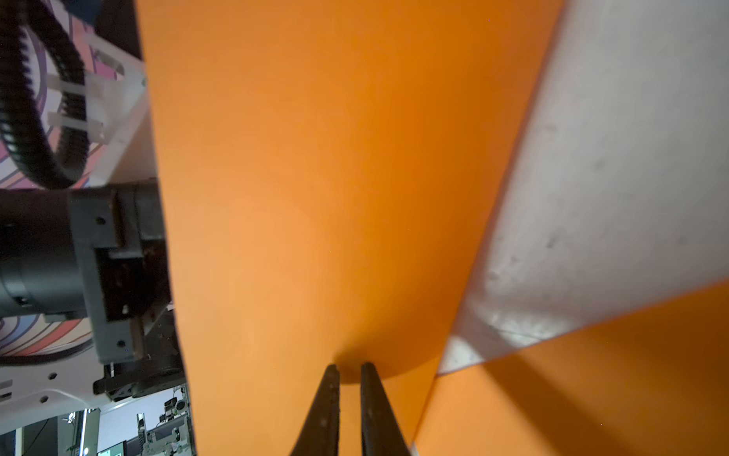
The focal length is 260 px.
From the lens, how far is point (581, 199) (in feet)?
0.23

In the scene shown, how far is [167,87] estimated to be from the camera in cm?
5.9

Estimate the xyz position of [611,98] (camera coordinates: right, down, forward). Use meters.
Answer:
(0.058, -0.028, 0.064)

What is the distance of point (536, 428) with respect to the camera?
0.09 meters

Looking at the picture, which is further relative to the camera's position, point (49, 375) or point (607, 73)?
point (49, 375)

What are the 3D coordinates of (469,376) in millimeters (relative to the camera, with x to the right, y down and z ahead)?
(41, 54, 104)

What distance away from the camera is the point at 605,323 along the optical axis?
0.235 feet

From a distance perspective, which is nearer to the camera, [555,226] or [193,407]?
[555,226]

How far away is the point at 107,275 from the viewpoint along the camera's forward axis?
9.7 cm

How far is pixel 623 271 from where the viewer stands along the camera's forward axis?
2.68 inches

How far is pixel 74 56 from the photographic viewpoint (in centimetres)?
10.6

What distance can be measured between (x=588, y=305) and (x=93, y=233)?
159 mm

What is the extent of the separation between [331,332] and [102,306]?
8.7 cm

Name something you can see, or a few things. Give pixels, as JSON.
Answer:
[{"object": "paper", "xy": [317, 197]}]

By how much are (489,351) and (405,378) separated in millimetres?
35

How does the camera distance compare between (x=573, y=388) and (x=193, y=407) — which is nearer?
(x=573, y=388)

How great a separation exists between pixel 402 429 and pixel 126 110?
7.46 inches

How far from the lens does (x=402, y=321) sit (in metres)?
0.10
